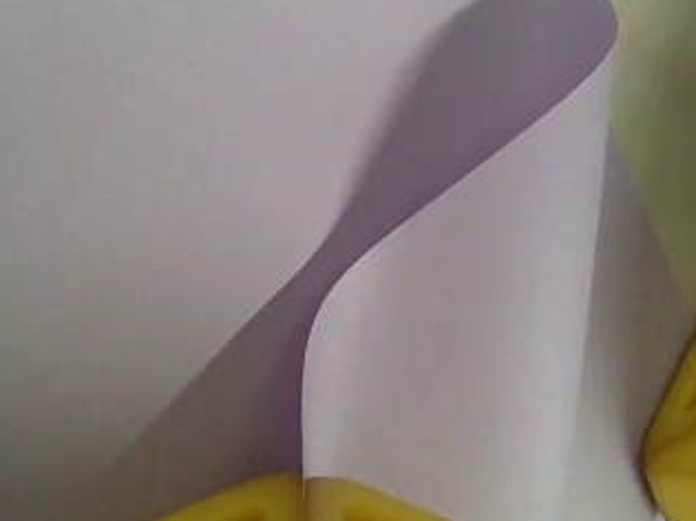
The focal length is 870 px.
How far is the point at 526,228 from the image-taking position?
0.395ft

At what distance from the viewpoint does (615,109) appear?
13.2 cm

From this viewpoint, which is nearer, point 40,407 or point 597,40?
point 40,407

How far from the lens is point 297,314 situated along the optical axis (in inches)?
3.89

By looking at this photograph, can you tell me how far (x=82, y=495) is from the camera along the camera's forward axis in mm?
84

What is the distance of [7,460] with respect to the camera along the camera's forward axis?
0.079 metres

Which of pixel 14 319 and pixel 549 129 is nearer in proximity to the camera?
pixel 14 319

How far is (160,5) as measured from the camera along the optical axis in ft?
0.282

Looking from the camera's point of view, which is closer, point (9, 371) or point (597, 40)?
point (9, 371)

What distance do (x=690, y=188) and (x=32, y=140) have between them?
107 millimetres

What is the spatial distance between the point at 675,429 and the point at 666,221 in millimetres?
32

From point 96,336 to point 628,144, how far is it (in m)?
0.087

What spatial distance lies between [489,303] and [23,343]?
0.061 m

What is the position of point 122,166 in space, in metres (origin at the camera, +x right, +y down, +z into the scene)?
(-0.022, -0.009, 0.085)

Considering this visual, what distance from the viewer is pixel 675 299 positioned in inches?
5.62

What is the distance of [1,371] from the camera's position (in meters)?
0.078

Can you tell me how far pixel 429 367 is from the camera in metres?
0.111

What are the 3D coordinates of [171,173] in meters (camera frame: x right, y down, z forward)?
(-0.018, -0.009, 0.088)

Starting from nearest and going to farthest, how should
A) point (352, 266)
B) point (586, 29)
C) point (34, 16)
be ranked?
1. point (34, 16)
2. point (352, 266)
3. point (586, 29)

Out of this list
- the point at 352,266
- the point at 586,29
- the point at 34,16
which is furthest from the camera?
the point at 586,29

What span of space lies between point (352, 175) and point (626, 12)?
0.192 feet

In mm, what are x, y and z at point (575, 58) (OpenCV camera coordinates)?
(33, -29, 126)
